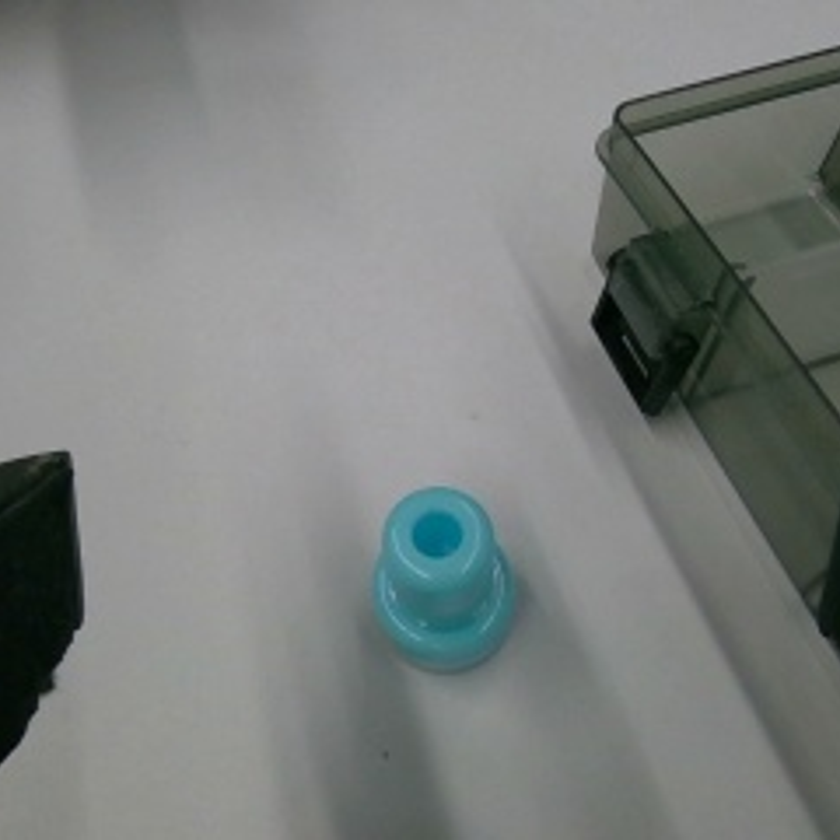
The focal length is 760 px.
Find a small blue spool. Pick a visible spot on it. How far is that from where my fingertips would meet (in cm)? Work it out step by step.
Where the fingertips would meet: pixel (433, 464), depth ≈ 11.2 cm
Small blue spool: pixel (439, 579), depth ≈ 11.6 cm
Ahead = object depth - fingertip depth = 11.6 - 11.2 = 0.4 cm
Right of the fingertips ≈ 0.1 cm
Down from the fingertips ≈ 1.8 cm
Straight-line distance = sqrt(ahead^2 + right^2 + down^2) = sqrt(0.4^2 + 0.1^2 + 1.8^2) = 1.8 cm
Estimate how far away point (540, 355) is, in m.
0.179
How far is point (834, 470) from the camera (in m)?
0.119
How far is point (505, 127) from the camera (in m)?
0.221
